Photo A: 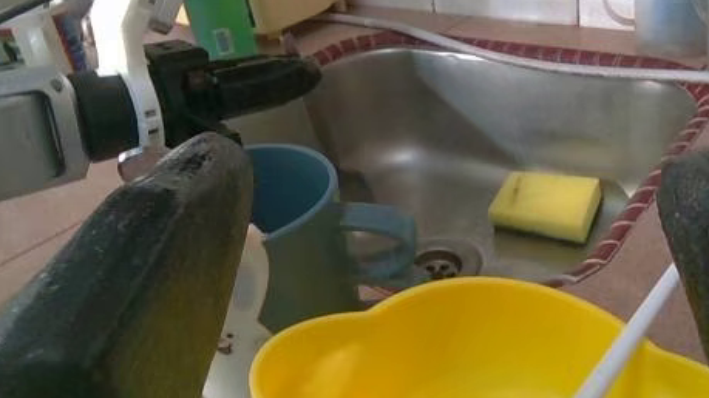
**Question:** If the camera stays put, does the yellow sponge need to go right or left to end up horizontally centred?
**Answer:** Left.

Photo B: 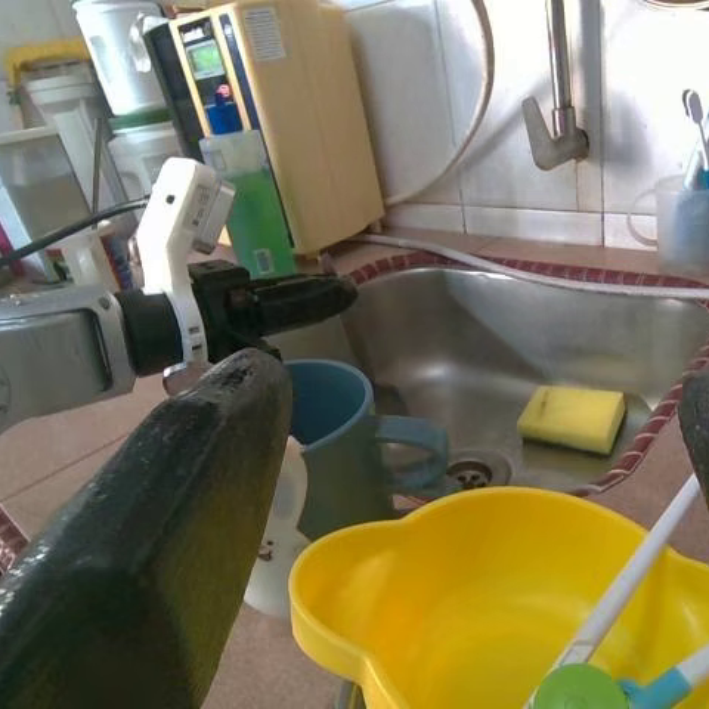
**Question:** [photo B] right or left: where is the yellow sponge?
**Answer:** Right.

